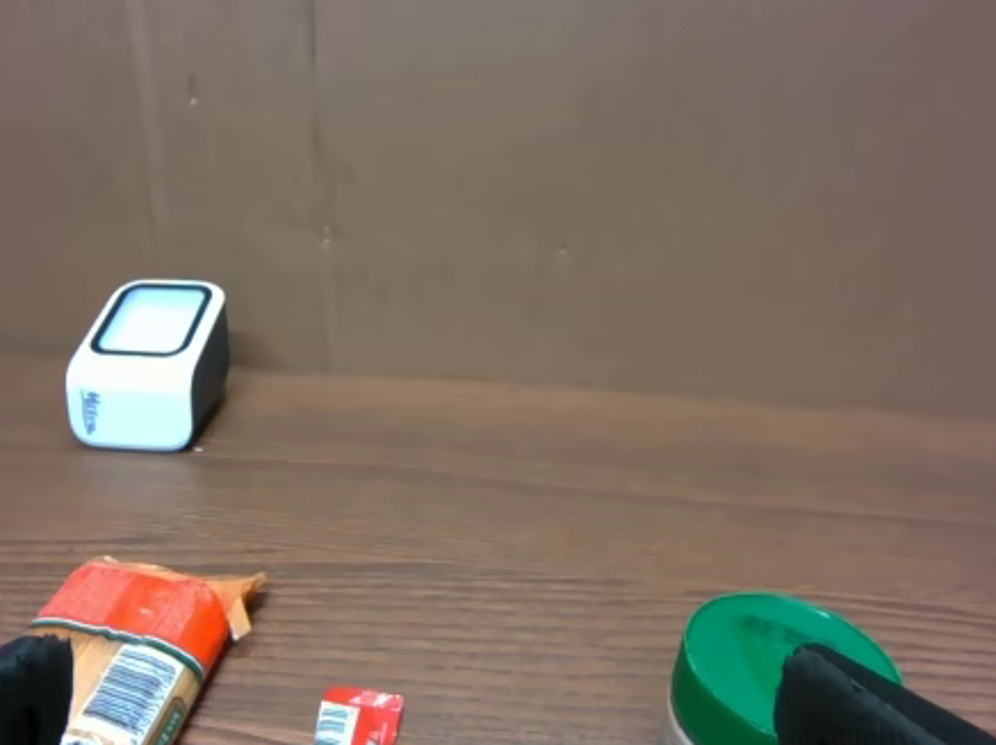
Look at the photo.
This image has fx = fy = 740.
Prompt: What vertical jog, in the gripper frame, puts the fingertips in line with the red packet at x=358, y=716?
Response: 17.0 centimetres down

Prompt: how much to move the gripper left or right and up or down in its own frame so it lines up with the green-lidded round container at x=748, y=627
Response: 10.5 centimetres right, 9.5 centimetres down

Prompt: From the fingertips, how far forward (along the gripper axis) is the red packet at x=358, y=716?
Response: ~15.1 centimetres

